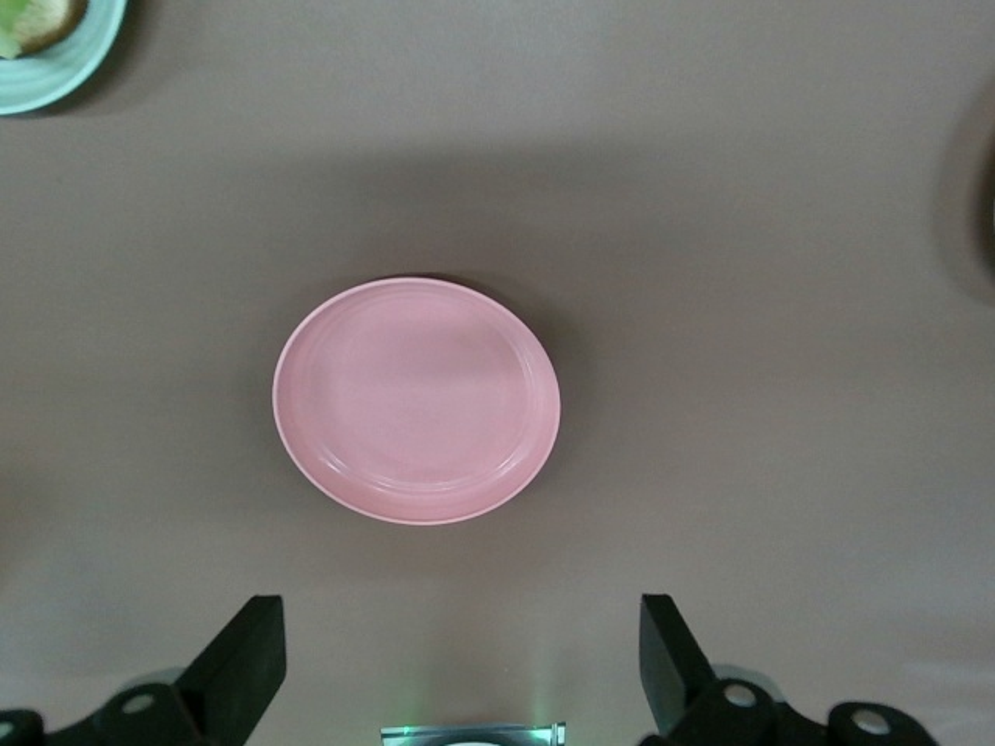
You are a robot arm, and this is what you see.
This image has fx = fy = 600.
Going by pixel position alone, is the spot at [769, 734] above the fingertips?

No

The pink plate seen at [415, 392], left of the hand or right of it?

Left

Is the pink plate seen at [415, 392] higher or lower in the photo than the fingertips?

Higher

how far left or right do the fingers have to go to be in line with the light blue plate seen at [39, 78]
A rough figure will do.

Left by 24 cm

